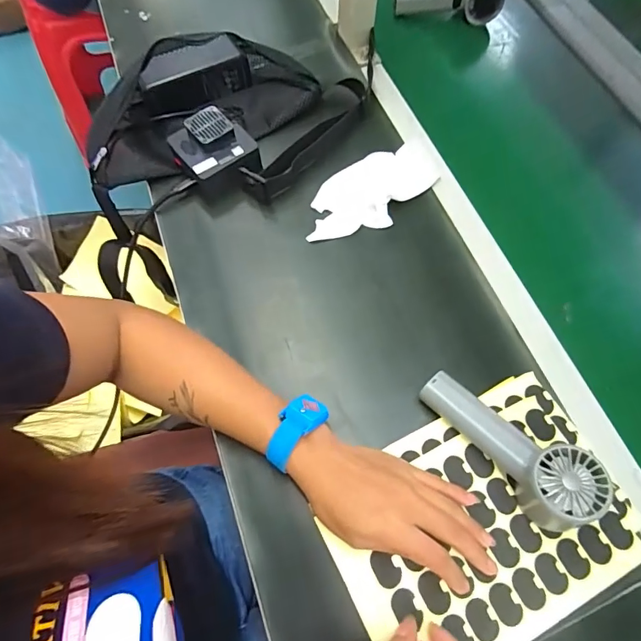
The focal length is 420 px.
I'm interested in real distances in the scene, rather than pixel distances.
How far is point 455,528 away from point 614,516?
0.137m

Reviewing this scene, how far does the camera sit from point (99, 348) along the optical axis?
1.081 feet

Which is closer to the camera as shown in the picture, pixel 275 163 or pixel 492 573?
pixel 492 573

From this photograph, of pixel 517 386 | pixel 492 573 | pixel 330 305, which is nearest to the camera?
pixel 492 573

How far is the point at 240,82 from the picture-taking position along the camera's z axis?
0.538m

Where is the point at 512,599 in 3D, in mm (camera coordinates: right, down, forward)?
(147, 214, 306)

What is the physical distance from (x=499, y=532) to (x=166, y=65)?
23.54 inches

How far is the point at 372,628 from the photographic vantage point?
0.299 m

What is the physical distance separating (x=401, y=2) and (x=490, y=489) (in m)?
0.677

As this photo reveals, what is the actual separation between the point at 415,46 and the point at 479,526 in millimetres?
679

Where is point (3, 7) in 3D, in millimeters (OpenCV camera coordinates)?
(-1213, -1203, 1750)

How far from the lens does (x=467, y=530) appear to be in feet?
1.027

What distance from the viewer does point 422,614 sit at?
303 millimetres

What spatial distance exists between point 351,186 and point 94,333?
0.300 m

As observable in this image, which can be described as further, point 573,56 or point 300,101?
point 573,56

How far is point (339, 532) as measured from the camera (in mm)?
310

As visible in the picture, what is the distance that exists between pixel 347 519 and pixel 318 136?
0.407 meters

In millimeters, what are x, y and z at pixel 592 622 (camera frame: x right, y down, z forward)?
(211, 235, 305)

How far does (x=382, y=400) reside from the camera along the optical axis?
15.33 inches

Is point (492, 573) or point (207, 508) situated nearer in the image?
point (492, 573)

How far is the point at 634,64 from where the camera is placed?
2.012ft

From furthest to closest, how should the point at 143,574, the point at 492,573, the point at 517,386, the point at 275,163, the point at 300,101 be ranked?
the point at 300,101
the point at 275,163
the point at 517,386
the point at 492,573
the point at 143,574

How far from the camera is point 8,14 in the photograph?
1.783m
